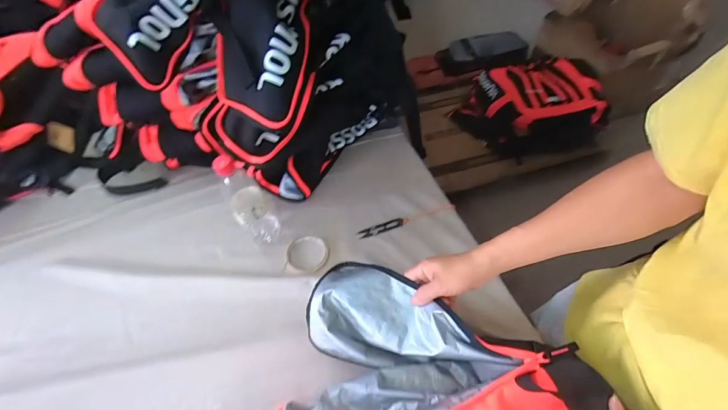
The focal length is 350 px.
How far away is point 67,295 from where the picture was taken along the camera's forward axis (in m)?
0.690

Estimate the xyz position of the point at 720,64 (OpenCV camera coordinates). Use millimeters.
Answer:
(295, -115, 284)

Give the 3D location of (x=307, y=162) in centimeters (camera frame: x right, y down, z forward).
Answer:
(-11.7, -8.6, 72.6)

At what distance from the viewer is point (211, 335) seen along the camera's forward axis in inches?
23.79

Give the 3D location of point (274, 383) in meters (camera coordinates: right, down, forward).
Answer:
(-0.143, 0.287, 0.551)

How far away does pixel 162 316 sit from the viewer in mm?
658

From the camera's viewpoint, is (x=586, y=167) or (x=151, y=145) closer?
(x=151, y=145)

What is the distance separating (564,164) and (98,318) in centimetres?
172.1

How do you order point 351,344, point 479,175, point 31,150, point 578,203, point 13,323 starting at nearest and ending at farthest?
point 578,203 < point 351,344 < point 13,323 < point 31,150 < point 479,175

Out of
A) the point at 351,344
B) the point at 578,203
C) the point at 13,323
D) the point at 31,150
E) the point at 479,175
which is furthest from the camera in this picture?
the point at 479,175

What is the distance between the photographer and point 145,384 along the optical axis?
55.9 cm

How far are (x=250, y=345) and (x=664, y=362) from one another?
562mm

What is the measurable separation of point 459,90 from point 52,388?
186.3cm

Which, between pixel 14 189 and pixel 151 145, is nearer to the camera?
pixel 151 145

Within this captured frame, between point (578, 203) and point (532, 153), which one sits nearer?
point (578, 203)

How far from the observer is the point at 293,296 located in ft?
2.079

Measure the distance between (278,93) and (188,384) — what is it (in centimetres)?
48.2

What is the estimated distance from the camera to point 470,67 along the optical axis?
1.904 m

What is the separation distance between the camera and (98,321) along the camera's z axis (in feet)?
2.165

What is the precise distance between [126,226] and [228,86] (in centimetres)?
43.6

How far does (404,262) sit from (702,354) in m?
0.442

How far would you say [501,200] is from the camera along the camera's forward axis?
1.513 meters

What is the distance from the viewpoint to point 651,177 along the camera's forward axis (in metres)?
0.398
